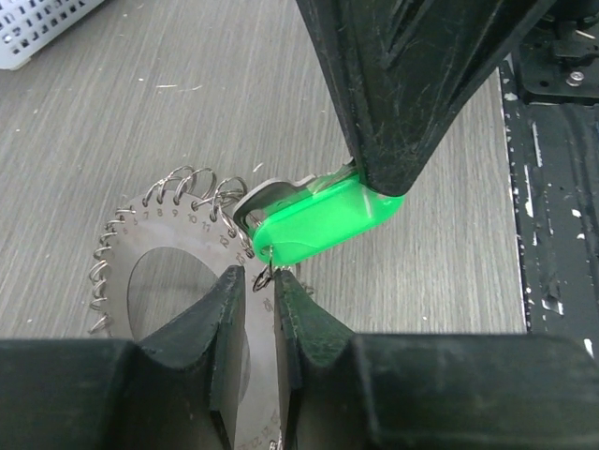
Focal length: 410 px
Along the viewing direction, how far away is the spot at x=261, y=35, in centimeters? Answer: The camera is 35 cm from the spot at x=261, y=35.
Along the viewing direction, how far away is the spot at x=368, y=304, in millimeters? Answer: 251 mm from the camera.
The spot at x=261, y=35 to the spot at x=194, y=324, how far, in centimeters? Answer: Just about 33 cm.
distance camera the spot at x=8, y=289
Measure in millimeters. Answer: Roughly 251 mm.
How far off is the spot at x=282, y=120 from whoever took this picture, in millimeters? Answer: Around 312 mm.
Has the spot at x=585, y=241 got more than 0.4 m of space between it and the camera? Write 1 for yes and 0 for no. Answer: 0
